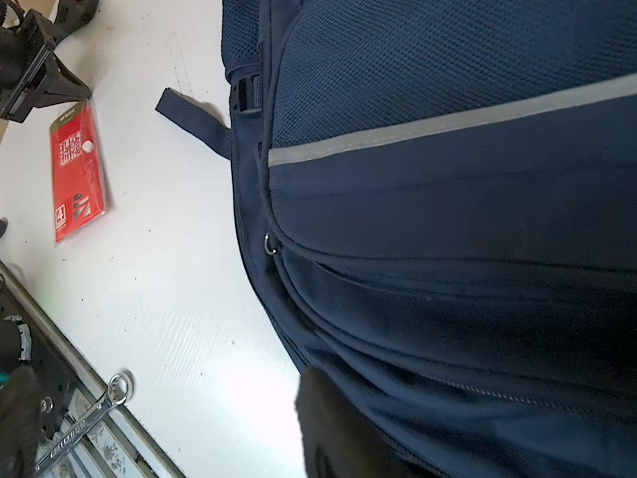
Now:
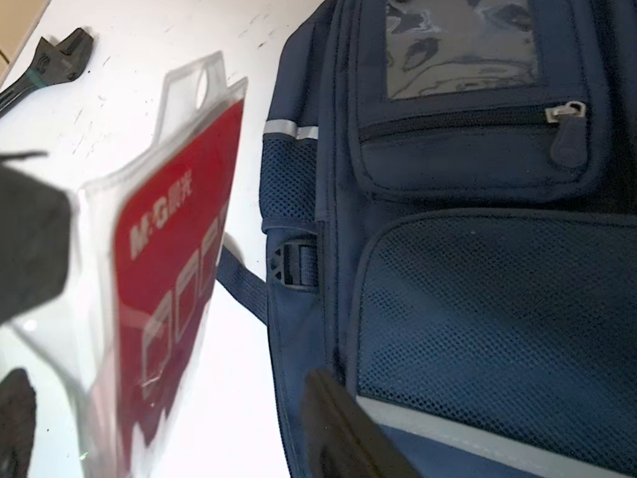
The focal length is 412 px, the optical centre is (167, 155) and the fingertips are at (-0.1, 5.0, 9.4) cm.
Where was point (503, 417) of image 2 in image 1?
[374, 115]
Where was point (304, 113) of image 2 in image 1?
out of view
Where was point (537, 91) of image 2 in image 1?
out of view
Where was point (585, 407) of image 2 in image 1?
[438, 79]
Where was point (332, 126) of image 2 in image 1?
out of view
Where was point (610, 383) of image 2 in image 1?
[459, 51]
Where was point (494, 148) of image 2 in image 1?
out of view
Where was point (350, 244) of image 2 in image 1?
[278, 47]
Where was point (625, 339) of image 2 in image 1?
[475, 12]
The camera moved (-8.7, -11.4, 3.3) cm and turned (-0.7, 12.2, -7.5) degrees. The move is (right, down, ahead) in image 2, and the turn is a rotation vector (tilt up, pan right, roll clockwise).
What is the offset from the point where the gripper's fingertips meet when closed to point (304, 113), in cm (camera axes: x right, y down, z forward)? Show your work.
Match in image 1: out of view, so can't triangulate
Depth by eye ≈ 31.8 cm
Right of the camera ≈ 10.6 cm
Down from the camera ≈ -3.0 cm
From the fingertips = (right, down, depth) − fingertips = (10.6, -3.0, 31.8) − (-0.1, 5.0, 9.4) = (10.7, -8.0, 22.4) cm
Would the fingertips close on that exact spot? no
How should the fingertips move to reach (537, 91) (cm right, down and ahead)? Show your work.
Match in image 1: out of view, so can't triangulate
Depth by eye ≈ 22.7 cm
Right of the camera ≈ 20.4 cm
Down from the camera ≈ -3.3 cm
From the fingertips = (right, down, depth) − fingertips = (20.4, -3.3, 22.7) − (-0.1, 5.0, 9.4) = (20.5, -8.3, 13.3) cm
Would the fingertips close on that exact spot? no
